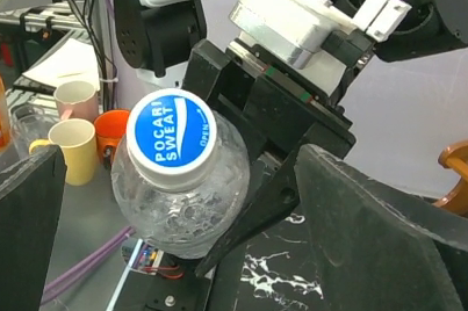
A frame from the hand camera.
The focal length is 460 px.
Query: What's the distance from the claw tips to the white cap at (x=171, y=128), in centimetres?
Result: 0.9
